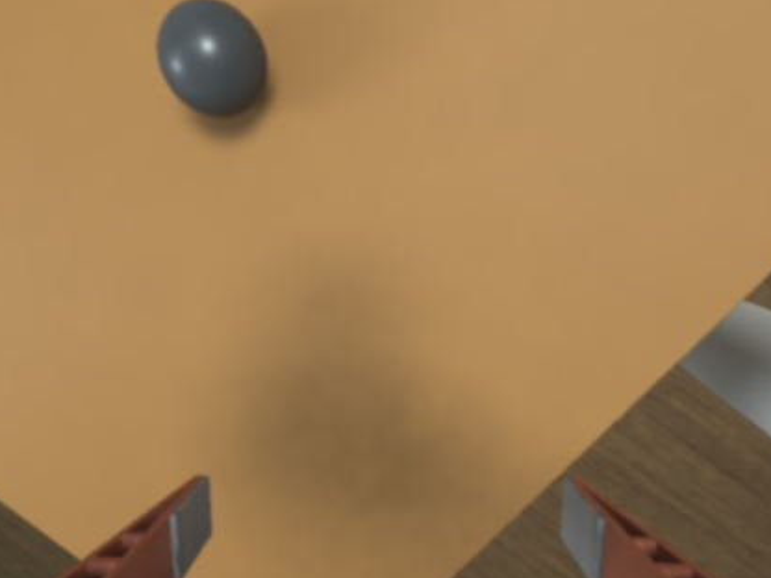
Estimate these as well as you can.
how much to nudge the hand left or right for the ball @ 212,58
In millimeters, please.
84 millimeters to the left, roughly.
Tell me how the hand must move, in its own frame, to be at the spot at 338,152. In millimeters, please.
It needs 28 millimeters to the left, 134 millimeters up and 160 millimeters forward.
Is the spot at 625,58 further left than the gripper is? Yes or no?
no
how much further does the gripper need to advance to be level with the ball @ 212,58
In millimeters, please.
About 112 millimeters, forward only.
